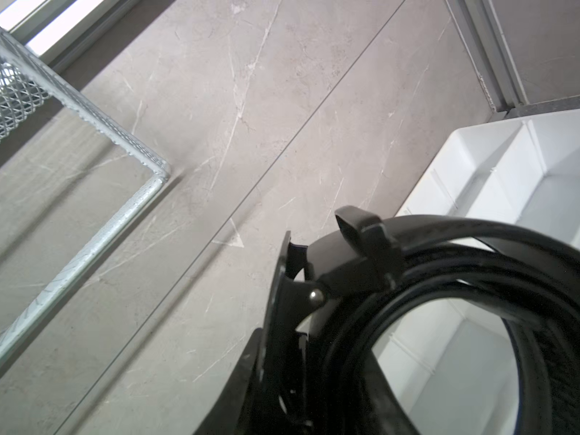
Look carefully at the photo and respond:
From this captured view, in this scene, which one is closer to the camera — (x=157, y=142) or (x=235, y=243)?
(x=157, y=142)

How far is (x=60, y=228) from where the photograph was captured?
230mm

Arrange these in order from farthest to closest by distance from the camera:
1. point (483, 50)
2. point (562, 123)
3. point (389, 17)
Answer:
point (483, 50) > point (389, 17) > point (562, 123)

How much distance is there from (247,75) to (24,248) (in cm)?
24.7

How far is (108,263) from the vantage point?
24.5 centimetres

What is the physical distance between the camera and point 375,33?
0.302m

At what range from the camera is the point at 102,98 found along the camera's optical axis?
224 mm

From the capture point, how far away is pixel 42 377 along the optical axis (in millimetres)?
242

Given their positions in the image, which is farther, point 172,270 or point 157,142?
point 172,270

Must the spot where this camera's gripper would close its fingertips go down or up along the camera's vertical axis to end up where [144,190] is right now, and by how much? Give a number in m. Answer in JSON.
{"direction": "up", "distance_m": 0.070}

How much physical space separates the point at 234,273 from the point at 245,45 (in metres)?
0.231

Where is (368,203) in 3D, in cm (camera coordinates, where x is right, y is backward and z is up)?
(10.9, -32.9, 1.9)

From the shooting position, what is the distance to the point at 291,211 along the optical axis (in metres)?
0.297

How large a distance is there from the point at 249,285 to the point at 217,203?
97mm

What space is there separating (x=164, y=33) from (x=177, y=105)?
6.0 cm

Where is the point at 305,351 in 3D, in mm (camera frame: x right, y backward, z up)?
(5, -78, -39)

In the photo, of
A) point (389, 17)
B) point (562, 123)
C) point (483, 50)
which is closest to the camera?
point (562, 123)

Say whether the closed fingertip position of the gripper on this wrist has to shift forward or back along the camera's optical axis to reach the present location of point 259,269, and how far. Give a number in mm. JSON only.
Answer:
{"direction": "forward", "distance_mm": 197}

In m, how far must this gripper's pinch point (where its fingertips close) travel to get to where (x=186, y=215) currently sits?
0.206

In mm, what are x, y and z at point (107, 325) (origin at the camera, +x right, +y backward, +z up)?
(-175, -252, -98)

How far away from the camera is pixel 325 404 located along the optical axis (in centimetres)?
6.6

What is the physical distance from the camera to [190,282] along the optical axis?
27.1cm

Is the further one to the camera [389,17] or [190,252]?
[389,17]

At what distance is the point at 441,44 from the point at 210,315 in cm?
46.2

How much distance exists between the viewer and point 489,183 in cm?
24.4

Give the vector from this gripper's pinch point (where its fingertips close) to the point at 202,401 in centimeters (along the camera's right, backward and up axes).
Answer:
(-10.6, -19.5, -14.9)

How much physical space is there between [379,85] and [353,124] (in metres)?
0.064
